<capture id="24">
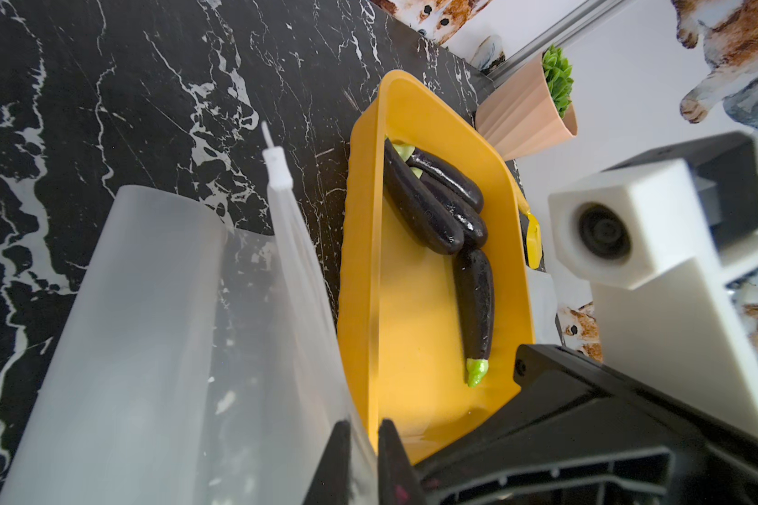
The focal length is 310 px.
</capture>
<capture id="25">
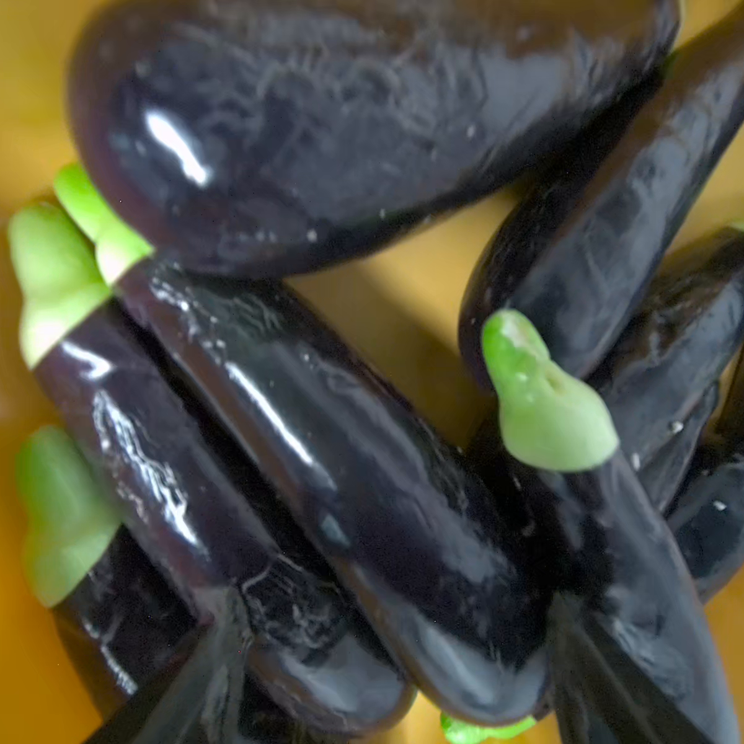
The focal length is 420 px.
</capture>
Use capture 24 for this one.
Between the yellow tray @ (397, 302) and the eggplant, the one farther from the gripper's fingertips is the eggplant.
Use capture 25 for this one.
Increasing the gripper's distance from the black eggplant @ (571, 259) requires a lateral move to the left.
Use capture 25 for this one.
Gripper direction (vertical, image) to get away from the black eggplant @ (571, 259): down.
